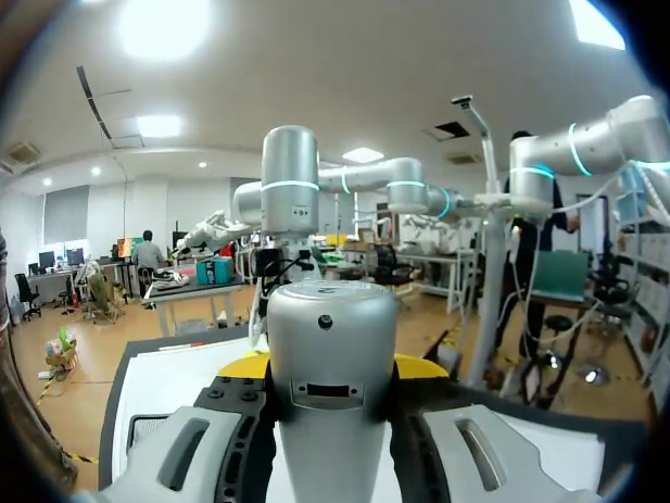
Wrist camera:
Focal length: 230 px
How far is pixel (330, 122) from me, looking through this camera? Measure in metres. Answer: 2.831 metres
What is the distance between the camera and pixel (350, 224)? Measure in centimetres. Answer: 548.0 centimetres
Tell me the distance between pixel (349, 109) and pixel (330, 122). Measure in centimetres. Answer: 41.8 centimetres
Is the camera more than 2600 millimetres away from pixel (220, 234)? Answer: No
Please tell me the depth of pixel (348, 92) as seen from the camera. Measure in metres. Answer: 2.112 metres
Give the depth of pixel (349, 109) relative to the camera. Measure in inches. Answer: 97.8 inches
